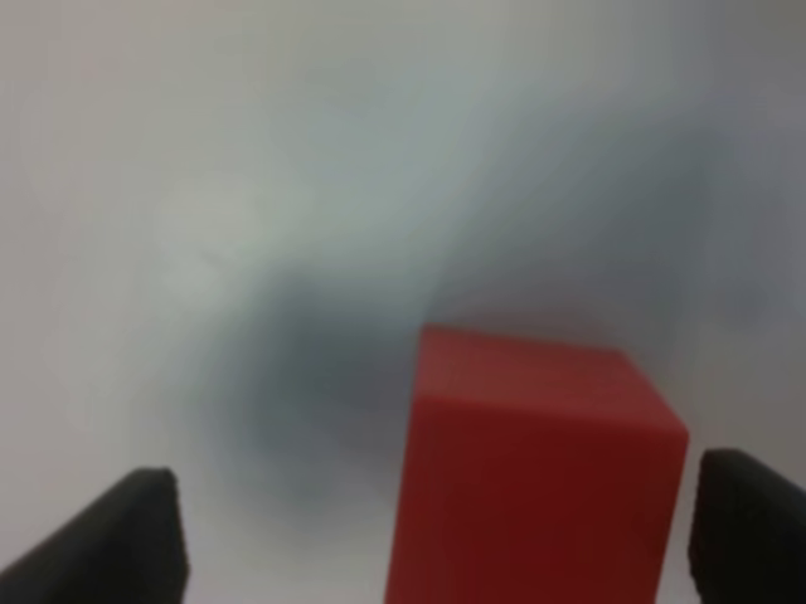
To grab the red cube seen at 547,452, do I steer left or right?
Going by the photo, right.

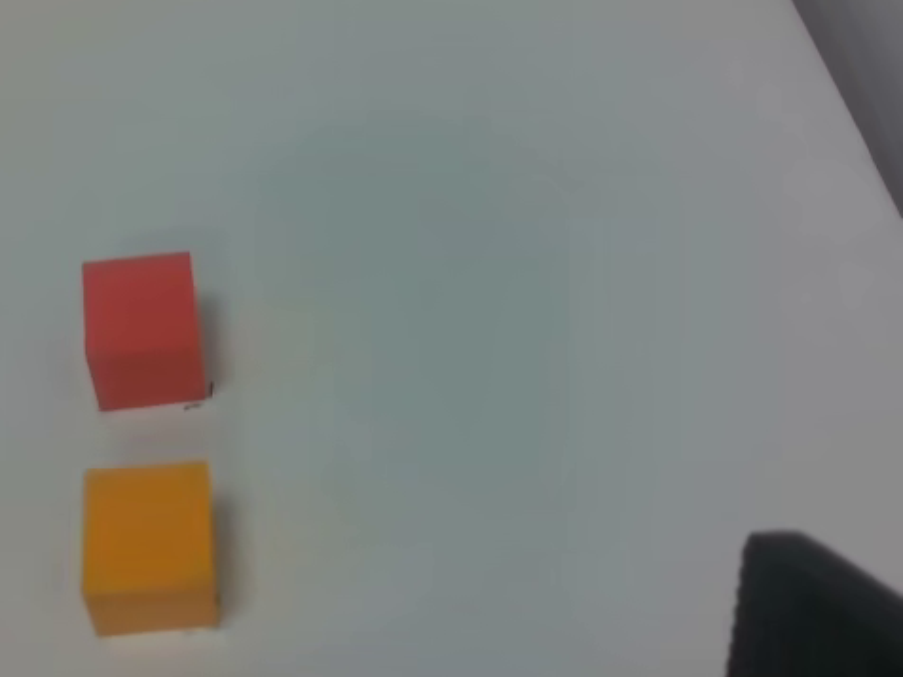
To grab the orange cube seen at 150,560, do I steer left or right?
Going by the photo, left.

